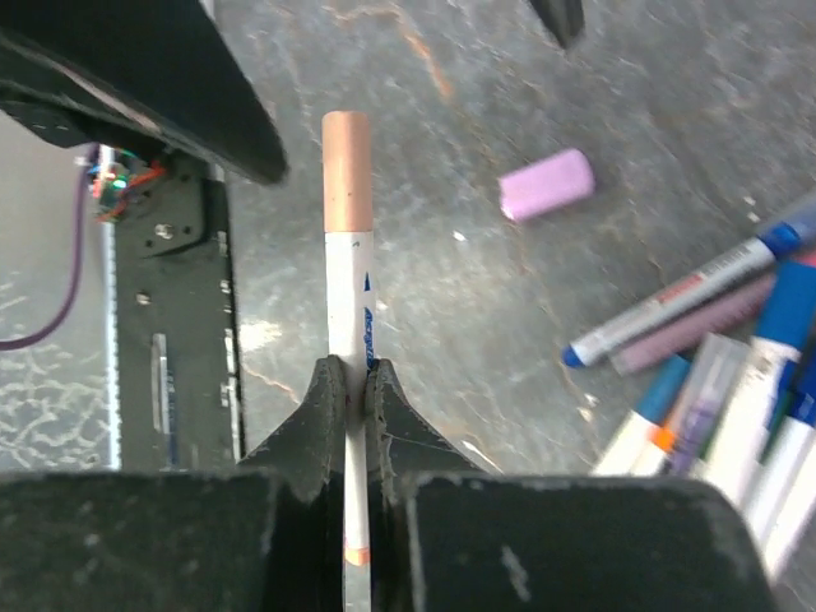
Operator: How much distance separates the camera from the blue cap at 791,306?
A: 8.0 inches
B: 16.8 inches
Robot: A: 8.0 inches
Operator: Next: overall length of the blue cap at 791,306.
A: 1.2 inches
B: 5.3 inches
C: 2.0 inches
D: 3.2 inches
Robot: A: 1.2 inches
